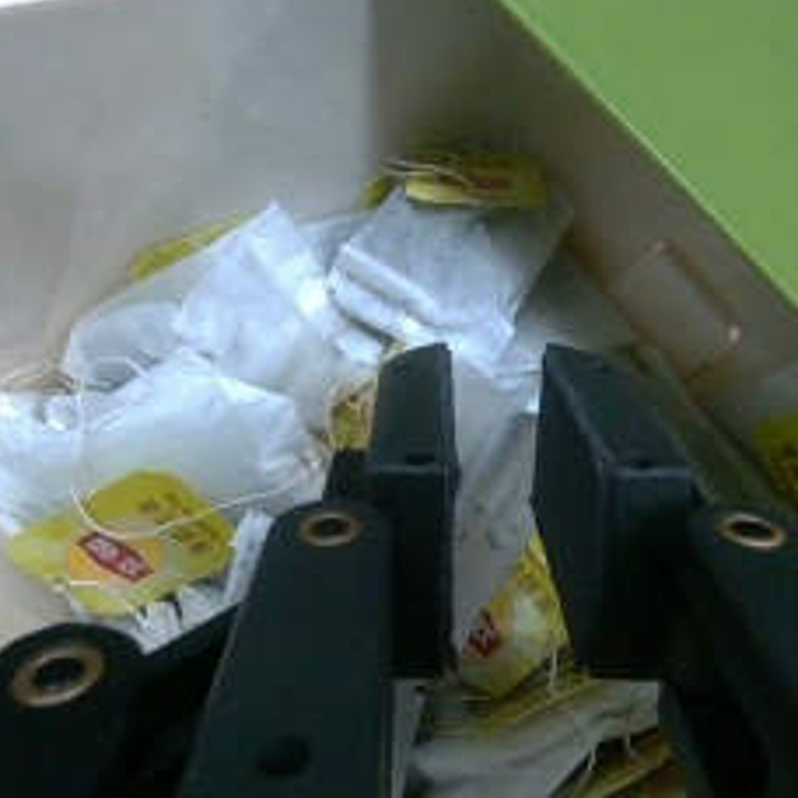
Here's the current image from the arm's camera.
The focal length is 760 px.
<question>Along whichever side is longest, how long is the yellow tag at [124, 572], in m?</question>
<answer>0.028 meters</answer>
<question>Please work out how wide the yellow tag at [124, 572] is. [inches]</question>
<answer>0.7 inches</answer>
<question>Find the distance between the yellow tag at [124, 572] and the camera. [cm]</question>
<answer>12.6 centimeters</answer>
